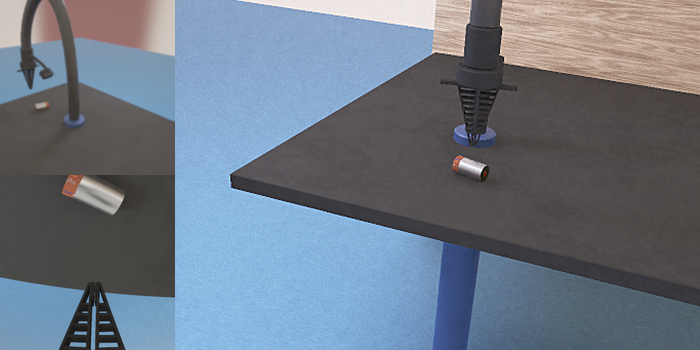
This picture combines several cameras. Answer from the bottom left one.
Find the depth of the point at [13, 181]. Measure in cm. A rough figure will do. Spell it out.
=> seventeen centimetres
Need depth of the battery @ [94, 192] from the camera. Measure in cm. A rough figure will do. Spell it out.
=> fourteen centimetres
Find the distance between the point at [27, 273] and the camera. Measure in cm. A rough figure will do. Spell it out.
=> twenty-seven centimetres
